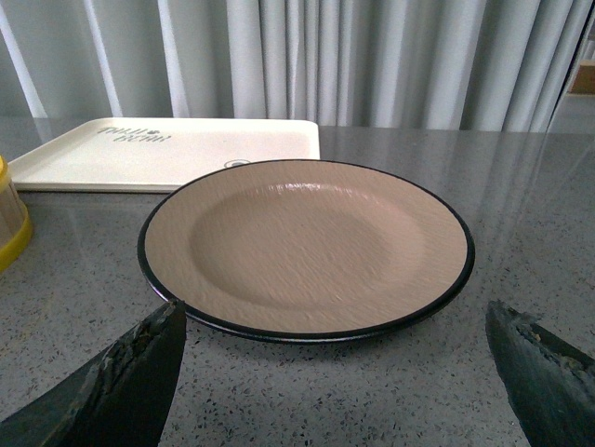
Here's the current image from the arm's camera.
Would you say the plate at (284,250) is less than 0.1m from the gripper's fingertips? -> no
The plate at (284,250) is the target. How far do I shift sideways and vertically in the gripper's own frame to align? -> left by 0.019m, down by 0.089m
